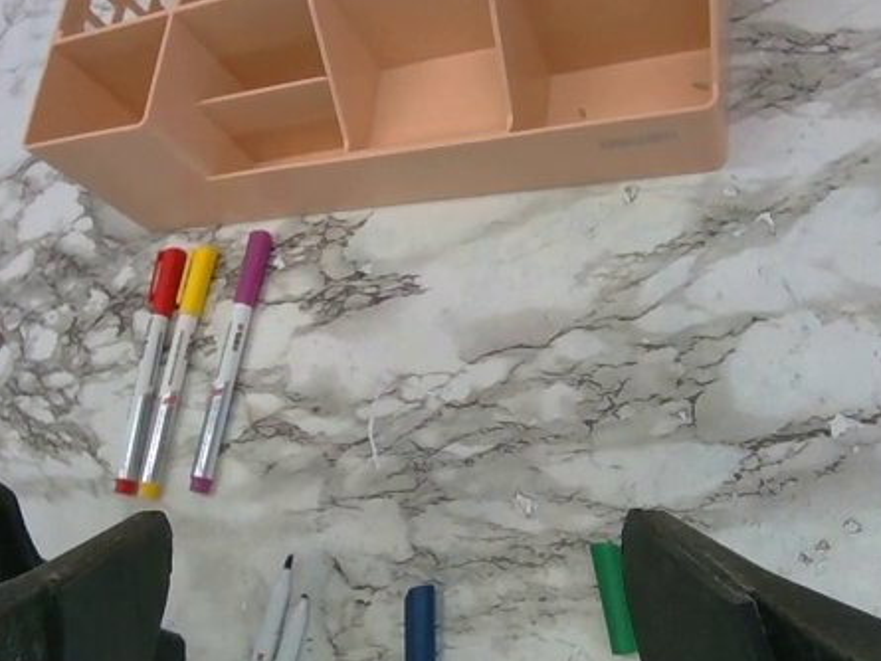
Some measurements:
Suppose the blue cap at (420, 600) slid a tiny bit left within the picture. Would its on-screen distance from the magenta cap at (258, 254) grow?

No.

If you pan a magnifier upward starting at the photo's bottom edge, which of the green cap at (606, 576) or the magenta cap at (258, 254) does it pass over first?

The green cap.

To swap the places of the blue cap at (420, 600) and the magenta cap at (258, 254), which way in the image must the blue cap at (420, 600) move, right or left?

Left.

